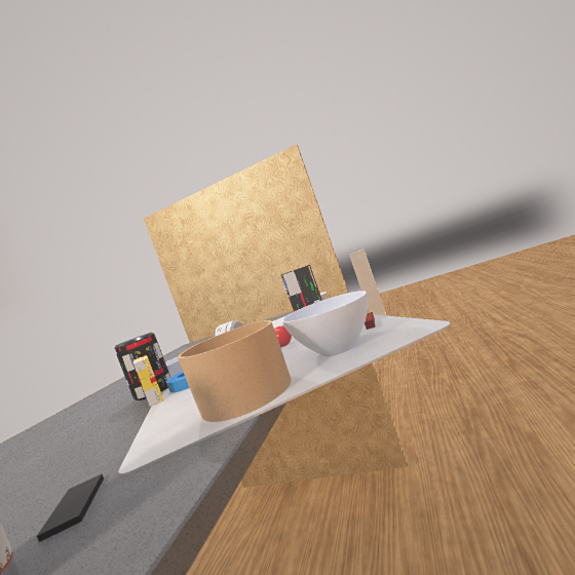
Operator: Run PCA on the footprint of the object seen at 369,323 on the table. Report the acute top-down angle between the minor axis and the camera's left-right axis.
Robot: 16 deg.
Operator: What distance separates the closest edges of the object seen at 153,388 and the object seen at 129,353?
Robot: 11 millimetres.
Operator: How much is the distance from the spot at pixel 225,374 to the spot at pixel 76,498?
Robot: 169 millimetres.
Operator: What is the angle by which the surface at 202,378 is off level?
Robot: 89 deg.
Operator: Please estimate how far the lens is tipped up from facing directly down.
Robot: 87 deg.
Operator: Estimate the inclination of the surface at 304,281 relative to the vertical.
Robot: 0 deg.
